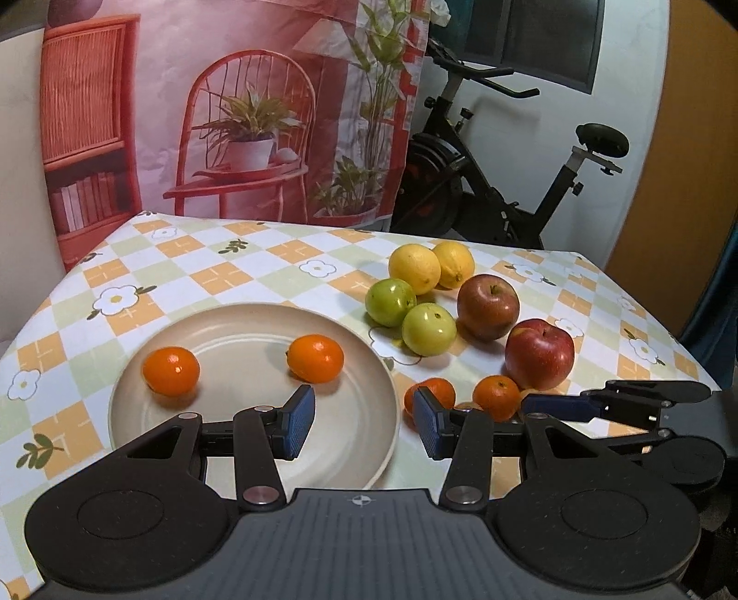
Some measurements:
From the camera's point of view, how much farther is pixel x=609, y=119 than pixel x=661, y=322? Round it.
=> About 31cm
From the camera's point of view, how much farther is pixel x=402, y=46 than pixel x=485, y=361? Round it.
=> About 67cm
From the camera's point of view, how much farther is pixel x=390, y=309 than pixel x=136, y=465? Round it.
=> About 25cm
